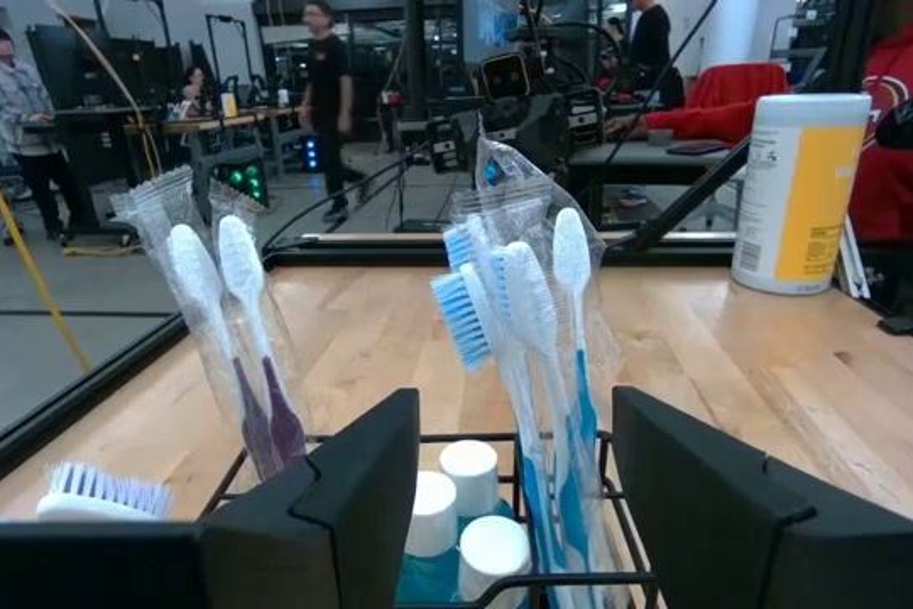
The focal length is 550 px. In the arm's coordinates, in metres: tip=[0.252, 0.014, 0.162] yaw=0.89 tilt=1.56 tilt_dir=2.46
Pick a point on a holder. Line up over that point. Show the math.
Holder: at (536, 581)
Where the gripper would land: below the image
Gap right in the image ~ 0.008 m
Gap up in the image ~ 0.026 m
Image right, in the arm's axes = (cos(yaw), sin(yaw)) = (cos(0.89), sin(0.89)) = (0.629, 0.777)
Image up, in the arm's axes = (-sin(yaw), cos(yaw)) = (-0.777, 0.629)
Move = gap right * image right + gap up * image up = 0.008 * (0.629, 0.777) + 0.026 * (-0.777, 0.629) = (-0.015, 0.023) m
Target = tip + move = (0.252, 0.014) + (-0.015, 0.023) = (0.237, 0.037) m
Distance to move = sqrt((-0.015)**2 + 0.023**2) = 0.027 m
Lined up before moving (within 0.02 m)? 0.027 >= 0.02, so no
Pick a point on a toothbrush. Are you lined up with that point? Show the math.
Toothbrush: at (240, 264)
Where the gripper would land: below the image
Gap right in the image ~ -0.091 m
Gap up in the image ~ 0.096 m
Image right, in the arm's axes = (cos(yaw), sin(yaw)) = (cos(0.89), sin(0.89)) = (0.629, 0.777)
Image up, in the arm's axes = (-sin(yaw), cos(yaw)) = (-0.777, 0.629)
Move = gap right * image right + gap up * image up = -0.091 * (0.629, 0.777) + 0.096 * (-0.777, 0.629) = (-0.132, -0.010) m
Target = tip + move = (0.252, 0.014) + (-0.132, -0.010) = (0.120, 0.004) m
Distance to move = sqrt((-0.132)**2 + (-0.010)**2) = 0.132 m
Lined up (within 0.02 m)? 0.132 >= 0.02, so no
